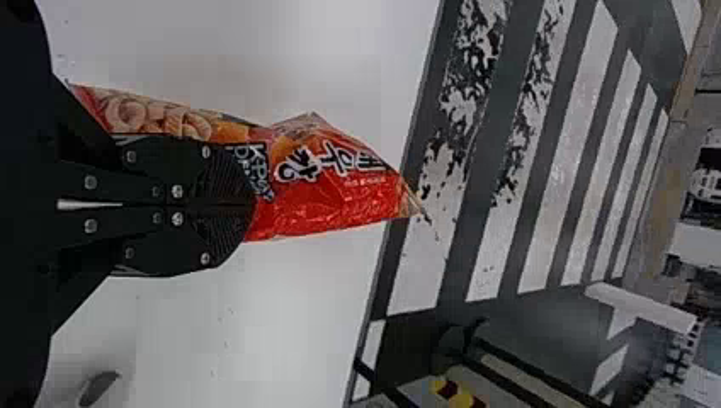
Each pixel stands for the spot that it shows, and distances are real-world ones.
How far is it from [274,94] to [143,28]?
127mm

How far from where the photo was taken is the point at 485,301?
8.159ft

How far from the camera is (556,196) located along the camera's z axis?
9.556 feet

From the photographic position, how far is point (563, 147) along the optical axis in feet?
9.182

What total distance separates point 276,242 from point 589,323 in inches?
205.31

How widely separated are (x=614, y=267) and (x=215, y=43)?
221.00 inches

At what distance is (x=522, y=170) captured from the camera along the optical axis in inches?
95.71

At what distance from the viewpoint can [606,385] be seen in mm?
6264

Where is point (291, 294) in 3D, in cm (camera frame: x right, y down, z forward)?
(-9.3, 11.6, 46.1)

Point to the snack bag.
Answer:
[327, 179]

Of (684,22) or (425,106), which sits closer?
(425,106)

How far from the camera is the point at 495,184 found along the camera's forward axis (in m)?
2.235

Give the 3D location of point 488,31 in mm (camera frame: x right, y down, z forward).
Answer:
(617, -862, 1850)

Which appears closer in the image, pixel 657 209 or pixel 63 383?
pixel 63 383

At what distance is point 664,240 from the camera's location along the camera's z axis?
607.4 cm

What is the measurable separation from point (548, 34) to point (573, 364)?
4.001m

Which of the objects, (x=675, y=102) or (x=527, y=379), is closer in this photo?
(x=527, y=379)

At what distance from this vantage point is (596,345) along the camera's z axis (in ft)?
16.591
